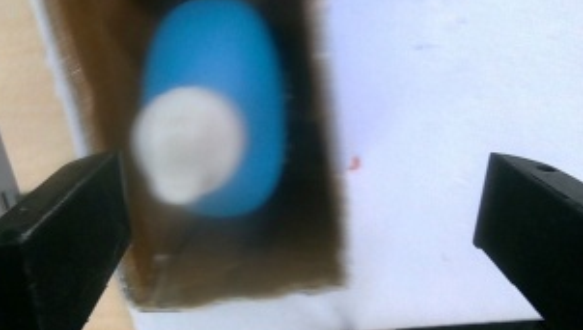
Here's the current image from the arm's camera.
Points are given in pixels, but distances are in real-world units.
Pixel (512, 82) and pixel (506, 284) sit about 15 centimeters from each other.
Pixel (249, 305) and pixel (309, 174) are 13 centimeters apart.
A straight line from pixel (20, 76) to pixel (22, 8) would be 5 centimeters long.
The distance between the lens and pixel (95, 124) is 16 centimeters.
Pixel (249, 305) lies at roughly 36 centimeters from the camera.
